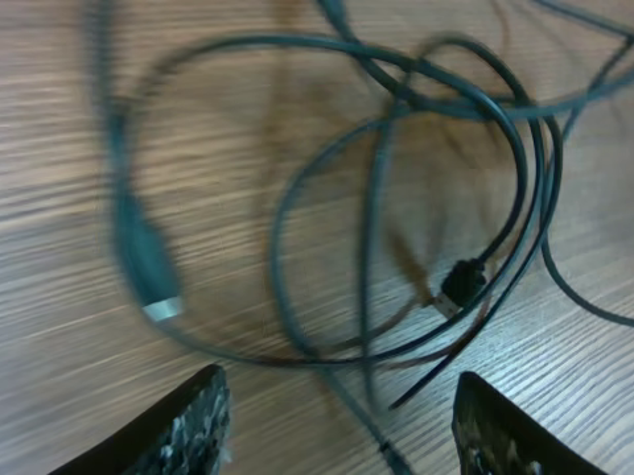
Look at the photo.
(1) Depth reading at point 15,416?
Solution: around 5.1 in
(2) What is the direct line distance between point 160,33 and point 355,19?
Solution: around 2.9 in
(3) Quick one: depth of point 355,19?
Solution: around 6.6 in
(4) From the camera, how far is point 70,132?
Solution: around 5.1 in
(5) Point 160,33 or point 301,335, farther from camera?
Solution: point 301,335
(6) What's the range from the camera to point 536,94?
Solution: around 8.7 in
